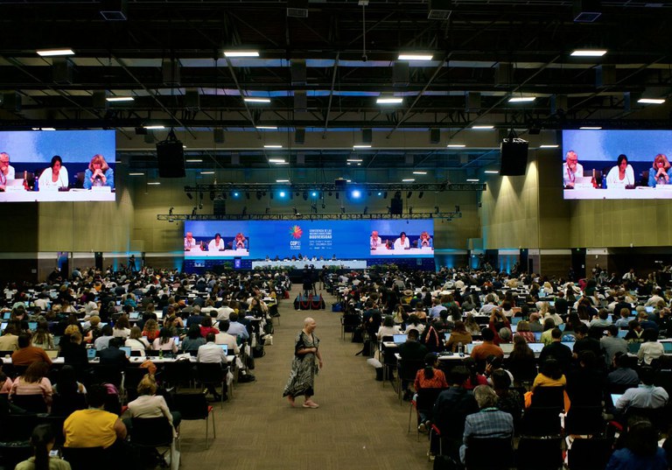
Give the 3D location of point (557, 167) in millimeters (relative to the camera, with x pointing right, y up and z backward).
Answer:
(10766, 3270, -28391)

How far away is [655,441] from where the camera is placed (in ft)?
11.8

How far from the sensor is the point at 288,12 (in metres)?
10.4

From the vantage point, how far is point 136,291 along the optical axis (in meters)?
18.2

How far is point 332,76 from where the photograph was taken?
18016 millimetres

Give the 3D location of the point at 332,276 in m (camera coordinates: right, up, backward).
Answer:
(-0.16, -2.13, -30.34)

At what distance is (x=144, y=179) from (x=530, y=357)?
36683 millimetres

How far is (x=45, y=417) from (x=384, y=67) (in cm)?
1542

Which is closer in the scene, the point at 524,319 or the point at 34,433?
the point at 34,433

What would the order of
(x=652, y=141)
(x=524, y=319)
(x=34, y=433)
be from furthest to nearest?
1. (x=652, y=141)
2. (x=524, y=319)
3. (x=34, y=433)

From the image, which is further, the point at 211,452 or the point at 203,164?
the point at 203,164

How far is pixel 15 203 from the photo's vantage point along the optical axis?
2459cm

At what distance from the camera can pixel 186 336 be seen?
9367 mm

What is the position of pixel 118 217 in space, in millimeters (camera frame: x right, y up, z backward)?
(-13080, 1053, -35188)

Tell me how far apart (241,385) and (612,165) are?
11.6 m

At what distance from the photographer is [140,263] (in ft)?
127

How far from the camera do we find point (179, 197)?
133 ft

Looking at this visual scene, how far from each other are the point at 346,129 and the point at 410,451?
75.2 ft

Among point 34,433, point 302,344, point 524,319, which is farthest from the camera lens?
point 524,319

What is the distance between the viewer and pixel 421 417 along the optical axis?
6602 millimetres

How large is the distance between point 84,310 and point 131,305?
1.49 meters

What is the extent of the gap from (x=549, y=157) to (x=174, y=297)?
19936mm

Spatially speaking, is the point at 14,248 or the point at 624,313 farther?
the point at 14,248
